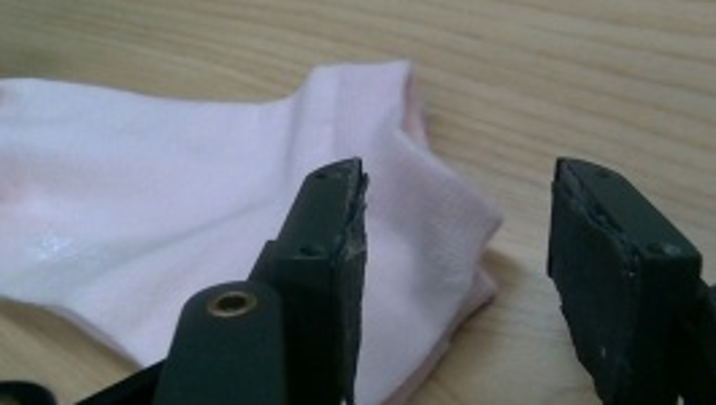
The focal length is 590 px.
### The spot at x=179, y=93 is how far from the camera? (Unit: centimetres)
about 20.5 centimetres

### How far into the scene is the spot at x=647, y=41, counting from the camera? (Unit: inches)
about 5.7 inches

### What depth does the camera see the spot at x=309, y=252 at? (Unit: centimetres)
about 7.5 centimetres

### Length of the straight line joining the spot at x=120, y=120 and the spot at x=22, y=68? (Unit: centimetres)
about 9.4 centimetres

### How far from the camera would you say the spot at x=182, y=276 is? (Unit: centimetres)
about 14.3 centimetres

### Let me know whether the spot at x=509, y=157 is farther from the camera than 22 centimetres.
no

